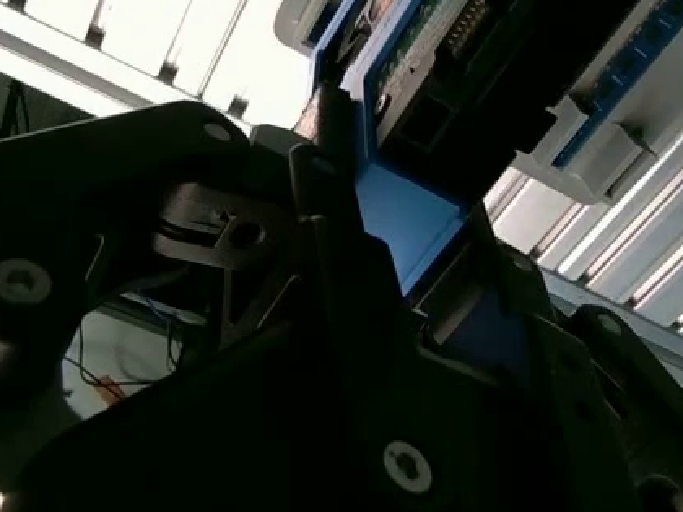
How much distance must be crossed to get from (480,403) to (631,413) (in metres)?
0.036

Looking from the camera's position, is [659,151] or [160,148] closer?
[160,148]

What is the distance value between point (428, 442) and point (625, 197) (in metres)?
0.340

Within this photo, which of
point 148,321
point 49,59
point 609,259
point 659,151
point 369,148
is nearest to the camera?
point 369,148

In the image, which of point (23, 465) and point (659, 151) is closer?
point (23, 465)

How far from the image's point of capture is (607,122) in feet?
1.092

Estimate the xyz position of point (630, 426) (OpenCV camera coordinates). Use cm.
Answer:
(4.6, 2.7, 10.4)

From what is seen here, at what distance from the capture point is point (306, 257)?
9.2 cm

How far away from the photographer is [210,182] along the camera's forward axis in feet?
0.339

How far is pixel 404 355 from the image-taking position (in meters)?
0.080

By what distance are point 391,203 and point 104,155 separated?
2.17 inches

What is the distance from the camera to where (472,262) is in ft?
0.416

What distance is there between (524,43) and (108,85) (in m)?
0.280

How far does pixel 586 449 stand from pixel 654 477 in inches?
0.98

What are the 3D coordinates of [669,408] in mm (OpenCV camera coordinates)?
(52, 24, 105)

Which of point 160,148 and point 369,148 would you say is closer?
point 160,148

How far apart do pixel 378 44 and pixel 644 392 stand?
0.321 ft

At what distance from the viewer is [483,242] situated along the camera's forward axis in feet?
0.415

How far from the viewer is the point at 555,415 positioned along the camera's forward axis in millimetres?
82

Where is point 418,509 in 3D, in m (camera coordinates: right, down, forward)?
(0.007, 0.024, 0.063)

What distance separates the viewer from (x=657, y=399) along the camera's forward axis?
4.20 inches

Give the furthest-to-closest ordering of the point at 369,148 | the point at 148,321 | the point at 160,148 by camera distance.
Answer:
the point at 148,321, the point at 369,148, the point at 160,148

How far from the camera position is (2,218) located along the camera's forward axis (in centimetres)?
7.6
